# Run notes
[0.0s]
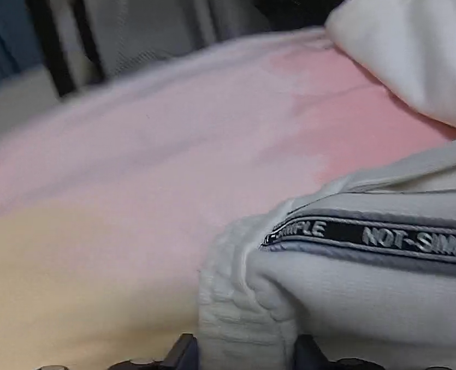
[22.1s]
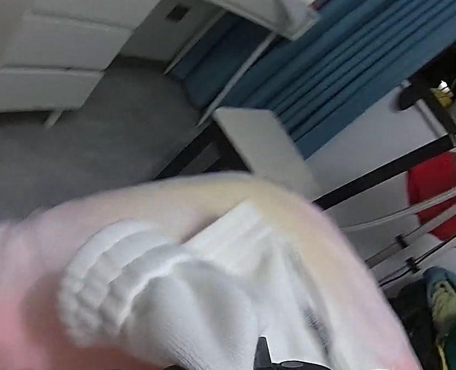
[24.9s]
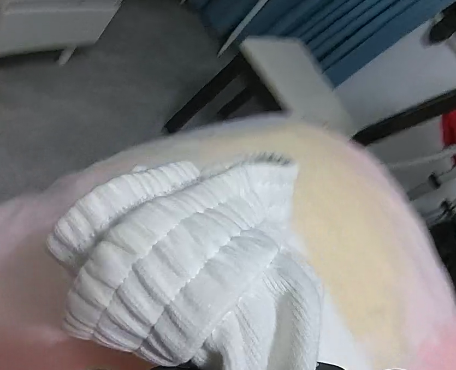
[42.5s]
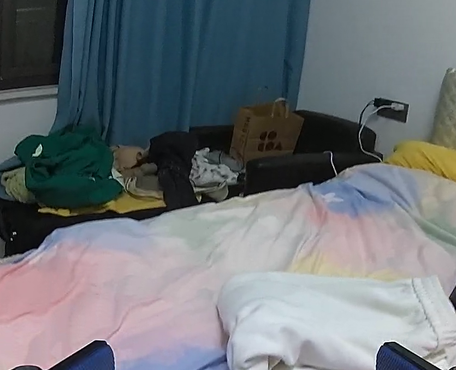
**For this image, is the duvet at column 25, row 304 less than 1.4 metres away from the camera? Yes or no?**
yes

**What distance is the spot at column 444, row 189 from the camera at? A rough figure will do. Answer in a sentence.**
The depth of the spot at column 444, row 189 is 1.08 metres.

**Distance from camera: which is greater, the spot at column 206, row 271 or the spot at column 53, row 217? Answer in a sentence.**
In this photo, of the spot at column 206, row 271 and the spot at column 53, row 217, the more distant one is the spot at column 53, row 217.

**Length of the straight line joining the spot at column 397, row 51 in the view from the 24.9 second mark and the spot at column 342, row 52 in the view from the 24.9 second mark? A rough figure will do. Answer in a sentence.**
The spot at column 342, row 52 in the view from the 24.9 second mark lies at a distance from the spot at column 397, row 51 in the view from the 24.9 second mark of about 0.26 metres.

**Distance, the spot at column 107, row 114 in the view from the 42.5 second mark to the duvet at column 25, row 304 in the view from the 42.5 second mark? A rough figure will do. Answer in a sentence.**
The 3D distance between the spot at column 107, row 114 in the view from the 42.5 second mark and the duvet at column 25, row 304 in the view from the 42.5 second mark comes to 1.56 metres.

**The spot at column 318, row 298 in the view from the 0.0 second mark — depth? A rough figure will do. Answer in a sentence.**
Looking through the camera, the spot at column 318, row 298 in the view from the 0.0 second mark is about 0.11 metres away.

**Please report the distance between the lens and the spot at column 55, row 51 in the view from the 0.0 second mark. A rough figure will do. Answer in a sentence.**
From the lens, the spot at column 55, row 51 in the view from the 0.0 second mark is about 0.68 metres away.

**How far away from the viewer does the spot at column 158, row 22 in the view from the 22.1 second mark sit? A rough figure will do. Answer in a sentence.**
The depth of the spot at column 158, row 22 in the view from the 22.1 second mark is 1.87 metres.

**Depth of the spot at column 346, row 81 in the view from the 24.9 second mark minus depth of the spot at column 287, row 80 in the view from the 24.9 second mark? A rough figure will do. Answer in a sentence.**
The camera's distance to the spot at column 346, row 81 in the view from the 24.9 second mark is greater than its distance to the spot at column 287, row 80 in the view from the 24.9 second mark by 0.66 metres.

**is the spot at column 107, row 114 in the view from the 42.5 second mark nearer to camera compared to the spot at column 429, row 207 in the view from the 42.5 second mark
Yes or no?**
no

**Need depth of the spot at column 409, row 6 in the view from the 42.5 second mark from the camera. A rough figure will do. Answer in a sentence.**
Measured from the camera, the spot at column 409, row 6 in the view from the 42.5 second mark is 1.79 metres away.

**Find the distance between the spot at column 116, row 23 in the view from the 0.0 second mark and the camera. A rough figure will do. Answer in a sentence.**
Along the camera's viewing axis, the spot at column 116, row 23 in the view from the 0.0 second mark is 1.35 metres out.

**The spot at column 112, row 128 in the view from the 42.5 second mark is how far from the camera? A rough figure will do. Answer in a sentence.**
The camera sees the spot at column 112, row 128 in the view from the 42.5 second mark at a depth of 2.06 metres.

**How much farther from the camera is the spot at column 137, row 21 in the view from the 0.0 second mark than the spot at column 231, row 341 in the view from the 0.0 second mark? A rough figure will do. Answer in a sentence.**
The front-to-back separation from the spot at column 231, row 341 in the view from the 0.0 second mark back to the spot at column 137, row 21 in the view from the 0.0 second mark is 1.22 metres.

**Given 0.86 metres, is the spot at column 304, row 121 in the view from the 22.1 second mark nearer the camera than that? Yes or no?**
no

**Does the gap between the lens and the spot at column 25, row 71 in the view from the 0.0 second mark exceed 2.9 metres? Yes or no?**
no

